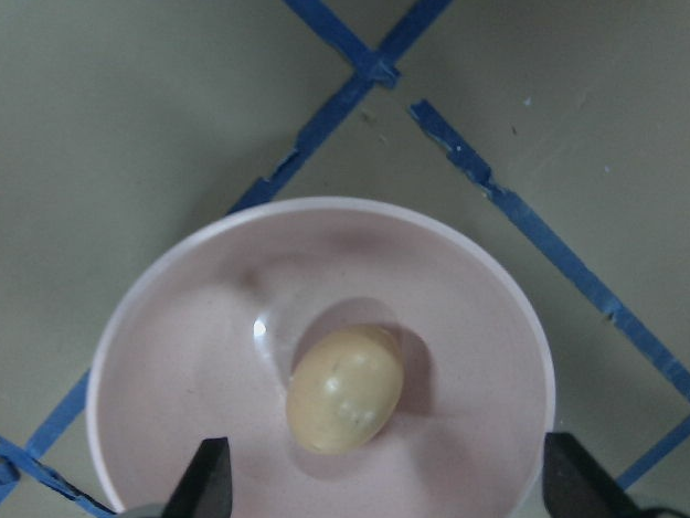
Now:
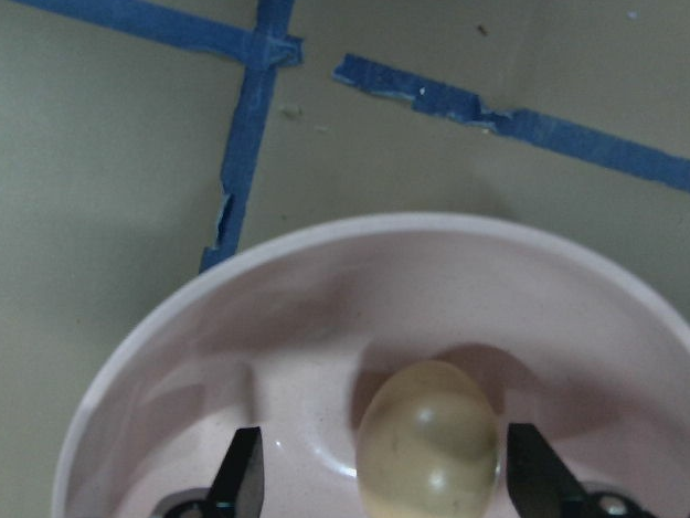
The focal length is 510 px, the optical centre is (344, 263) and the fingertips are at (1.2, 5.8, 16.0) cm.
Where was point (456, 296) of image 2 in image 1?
[414, 291]
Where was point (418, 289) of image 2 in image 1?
[392, 275]
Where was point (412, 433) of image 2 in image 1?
[350, 366]
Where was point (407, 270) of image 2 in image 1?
[392, 259]
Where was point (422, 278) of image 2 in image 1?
[398, 269]
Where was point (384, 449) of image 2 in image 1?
[325, 367]
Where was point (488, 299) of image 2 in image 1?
[433, 303]
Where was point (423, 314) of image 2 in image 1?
[385, 293]
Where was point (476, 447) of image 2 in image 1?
[383, 395]
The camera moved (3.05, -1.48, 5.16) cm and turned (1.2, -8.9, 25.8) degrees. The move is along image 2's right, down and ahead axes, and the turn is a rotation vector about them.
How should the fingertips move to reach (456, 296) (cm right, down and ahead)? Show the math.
Match in image 1: (414, 291)
Lens distortion: small
Without the rotation = (414, 291) rotated by (-1.2, 8.9, -25.8) degrees = (502, 250)
Shift in x = 502 - 456 = 46 px
Pixels from centre = 502 - 344 = 158 px
Depth = (focal length * move right - pixels from centre * move ahead) / shift = (510 * 3.05 - 158 * 5.16) / 46 = (1555.5 - 815.28) / 46 = 740.22 / 46 = 16.1 cm
Right of the camera = (x - centre x) * depth / focal length = (456 - 344) * 16.1 / 510 = 3.5 cm
Down from the camera = (y - centre y) * depth / focal length = (296 - 263) * 16.1 / 510 = 1.0 cm
Offset = (right, down, depth) - fingertips = (3.5, 1.0, 16.1) - (1.2, 5.8, 16.0) = (2.3, -4.8, 0.1) cm
Is that point where the fingertips would close? no
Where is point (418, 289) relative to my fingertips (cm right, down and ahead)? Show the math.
Match in image 1: (392, 275)
Lens distortion: small
Without the rotation = (392, 275) rotated by (-1.2, 8.9, -25.8) degrees = (474, 245)
Shift in x = 474 - 418 = 56 px
Pixels from centre = 474 - 344 = 130 px
Depth = (focal length * move right - pixels from centre * move ahead) / shift = (510 * 3.05 - 130 * 5.16) / 56 = (1555.5 - 670.8) / 56 = 884.7 / 56 = 15.8 cm
Right of the camera = (x - centre x) * depth / focal length = (418 - 344) * 15.8 / 510 = 2.3 cm
Down from the camera = (y - centre y) * depth / focal length = (289 - 263) * 15.8 / 510 = 0.8 cm
Offset = (right, down, depth) - fingertips = (2.3, 0.8, 15.8) - (1.2, 5.8, 16.0) = (1.1, -5.0, -0.2) cm
Is that point where the fingertips would close? no
